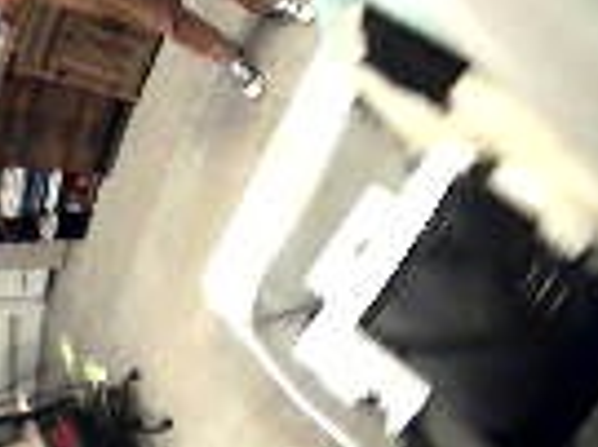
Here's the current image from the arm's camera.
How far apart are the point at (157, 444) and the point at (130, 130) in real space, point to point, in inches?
approximately 80.2 inches
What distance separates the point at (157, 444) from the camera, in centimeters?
approximately 172.9 centimeters
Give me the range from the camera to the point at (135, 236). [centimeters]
approximately 183.6 centimeters
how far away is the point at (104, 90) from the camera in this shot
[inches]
approximately 64.4 inches
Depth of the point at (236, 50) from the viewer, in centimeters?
approximately 129.6 centimeters
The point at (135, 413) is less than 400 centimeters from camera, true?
yes
